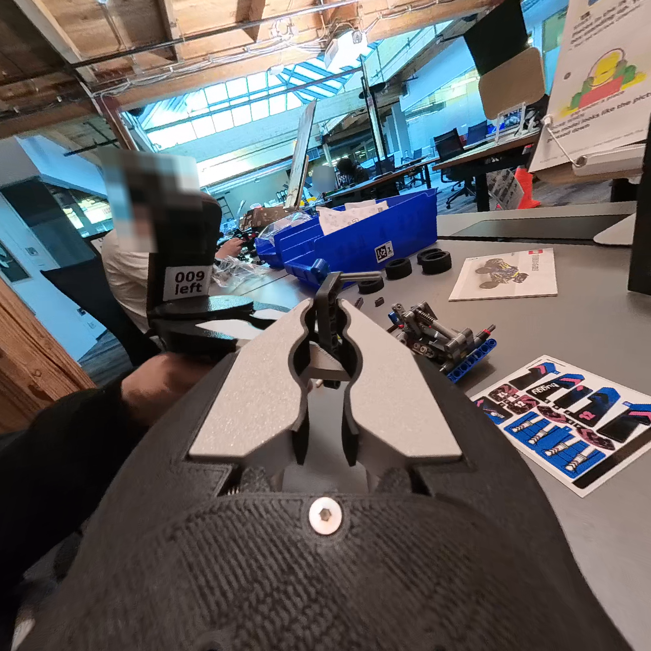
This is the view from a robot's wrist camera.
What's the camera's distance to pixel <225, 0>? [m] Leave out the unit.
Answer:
3.53
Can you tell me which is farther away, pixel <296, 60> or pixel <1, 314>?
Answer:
pixel <296, 60>
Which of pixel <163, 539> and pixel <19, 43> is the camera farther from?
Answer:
pixel <19, 43>
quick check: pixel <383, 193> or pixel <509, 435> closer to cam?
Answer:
pixel <509, 435>
